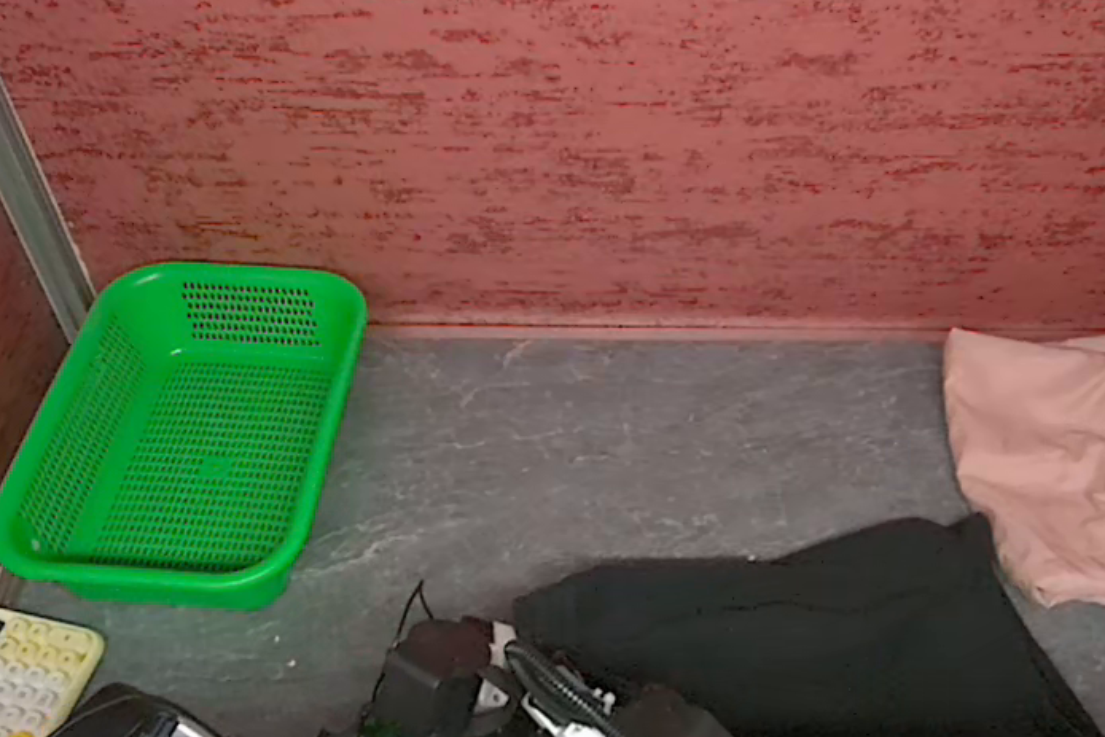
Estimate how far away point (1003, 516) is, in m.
1.06
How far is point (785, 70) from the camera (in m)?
1.01
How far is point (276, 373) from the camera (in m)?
1.20
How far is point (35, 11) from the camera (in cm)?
98.4
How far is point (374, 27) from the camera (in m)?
0.98
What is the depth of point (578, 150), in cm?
108.1
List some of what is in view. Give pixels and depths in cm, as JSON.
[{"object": "green plastic basket", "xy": [185, 441], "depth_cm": 113.6}]
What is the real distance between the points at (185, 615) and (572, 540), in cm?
35.3
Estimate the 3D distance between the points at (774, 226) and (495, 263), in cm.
28.6
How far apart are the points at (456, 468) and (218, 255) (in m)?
0.34
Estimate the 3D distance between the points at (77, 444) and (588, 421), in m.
0.48
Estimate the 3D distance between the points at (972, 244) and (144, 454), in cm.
85.4
